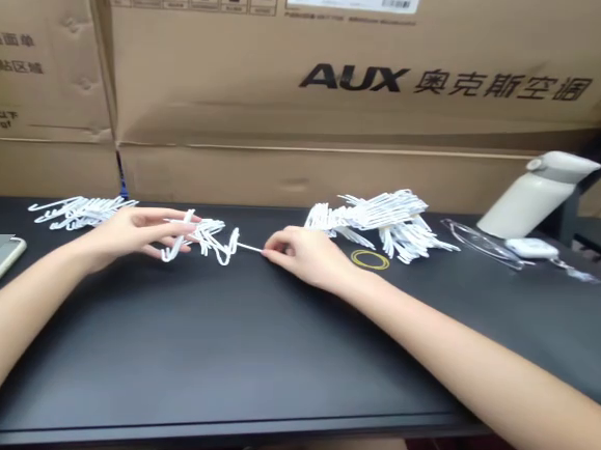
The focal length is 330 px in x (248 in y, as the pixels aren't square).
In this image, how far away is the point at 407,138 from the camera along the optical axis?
51.5 cm

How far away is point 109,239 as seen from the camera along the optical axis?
27.9cm

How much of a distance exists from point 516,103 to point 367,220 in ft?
0.971

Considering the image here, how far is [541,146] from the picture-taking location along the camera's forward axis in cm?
57.8

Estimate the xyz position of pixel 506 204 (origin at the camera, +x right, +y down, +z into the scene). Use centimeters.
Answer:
(31.5, -4.2, 58.1)

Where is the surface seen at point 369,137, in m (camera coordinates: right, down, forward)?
(0.095, -0.168, 0.499)

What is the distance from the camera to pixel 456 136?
53.0 cm

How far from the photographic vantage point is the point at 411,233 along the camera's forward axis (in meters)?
0.492

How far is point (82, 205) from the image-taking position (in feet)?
1.299

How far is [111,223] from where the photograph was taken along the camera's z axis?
0.295 meters

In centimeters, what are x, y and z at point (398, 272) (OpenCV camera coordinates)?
(13.1, 8.8, 48.8)

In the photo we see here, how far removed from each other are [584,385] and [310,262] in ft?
0.954

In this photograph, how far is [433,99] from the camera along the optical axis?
0.471m

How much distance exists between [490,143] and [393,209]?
0.223 metres

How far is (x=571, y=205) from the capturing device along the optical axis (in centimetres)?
64.9
